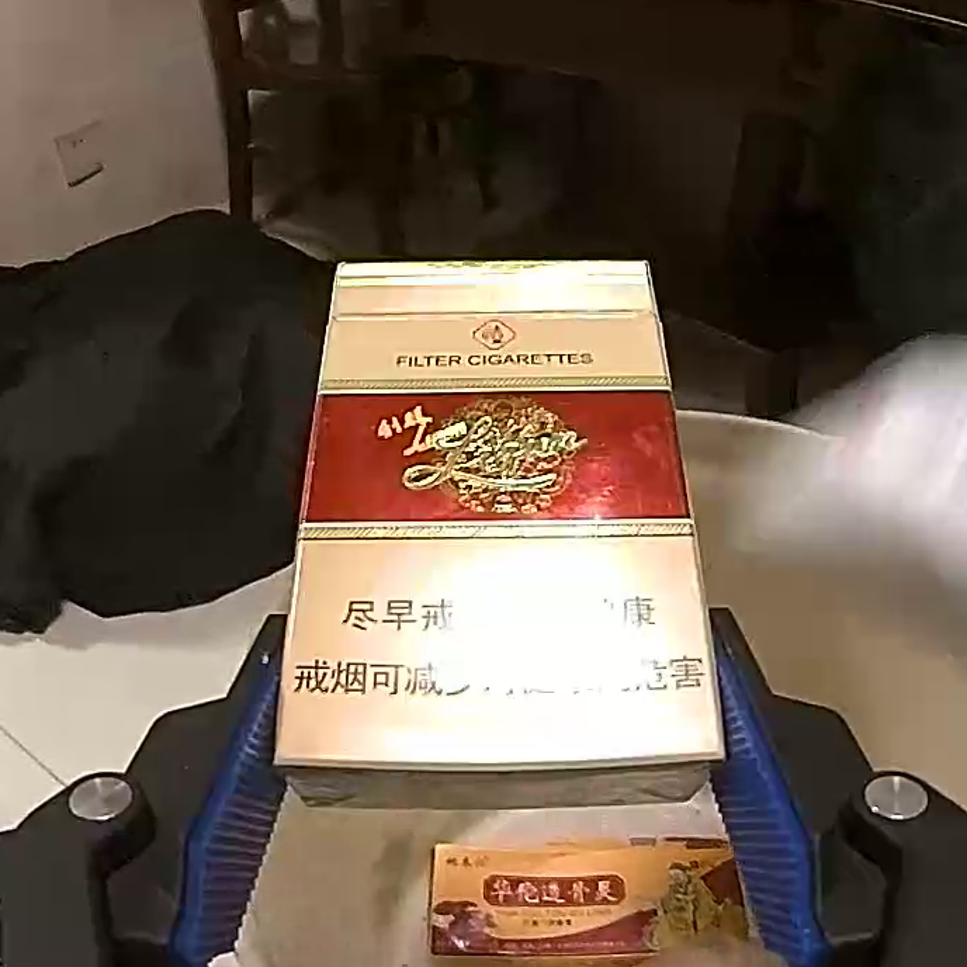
The span of the cigarette box from edge to edge is 5.4 cm.
